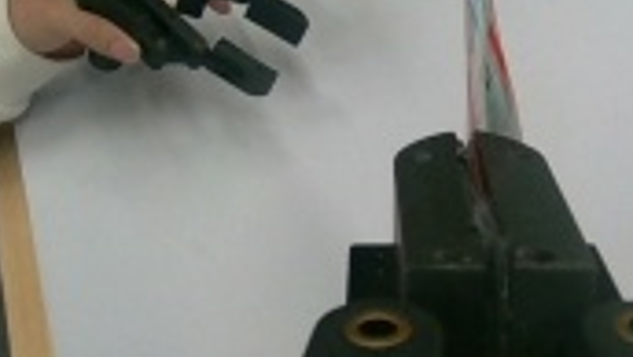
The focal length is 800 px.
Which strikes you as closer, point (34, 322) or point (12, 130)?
point (34, 322)

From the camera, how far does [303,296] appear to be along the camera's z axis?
43.1 cm

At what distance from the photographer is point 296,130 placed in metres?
0.505

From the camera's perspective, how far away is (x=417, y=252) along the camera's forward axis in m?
0.082

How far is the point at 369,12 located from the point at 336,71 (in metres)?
0.056

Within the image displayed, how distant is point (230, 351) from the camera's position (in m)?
0.426

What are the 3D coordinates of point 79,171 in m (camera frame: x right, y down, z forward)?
(-0.151, -0.005, 0.534)

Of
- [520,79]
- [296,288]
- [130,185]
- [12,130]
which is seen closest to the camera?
[296,288]

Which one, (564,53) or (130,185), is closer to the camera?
(564,53)

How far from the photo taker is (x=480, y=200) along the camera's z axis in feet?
0.312

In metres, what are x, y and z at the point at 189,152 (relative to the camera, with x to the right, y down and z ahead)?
(-0.079, -0.017, 0.518)

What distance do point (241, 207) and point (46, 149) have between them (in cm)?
16.0

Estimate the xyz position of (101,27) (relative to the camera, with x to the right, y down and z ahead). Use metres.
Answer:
(-0.127, -0.090, 0.490)

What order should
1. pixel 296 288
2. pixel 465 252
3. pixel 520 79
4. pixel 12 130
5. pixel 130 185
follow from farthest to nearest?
pixel 12 130 → pixel 130 185 → pixel 520 79 → pixel 296 288 → pixel 465 252

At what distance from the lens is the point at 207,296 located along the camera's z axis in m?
0.450

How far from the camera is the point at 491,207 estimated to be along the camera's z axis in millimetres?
92

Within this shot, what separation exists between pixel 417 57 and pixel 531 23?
0.077 metres

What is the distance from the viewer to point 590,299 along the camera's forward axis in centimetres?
7.7

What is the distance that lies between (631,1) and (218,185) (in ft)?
0.933

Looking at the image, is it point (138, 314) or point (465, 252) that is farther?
point (138, 314)

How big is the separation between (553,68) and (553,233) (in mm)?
417

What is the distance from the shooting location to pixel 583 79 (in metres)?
0.465

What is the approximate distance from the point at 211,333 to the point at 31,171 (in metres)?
0.193
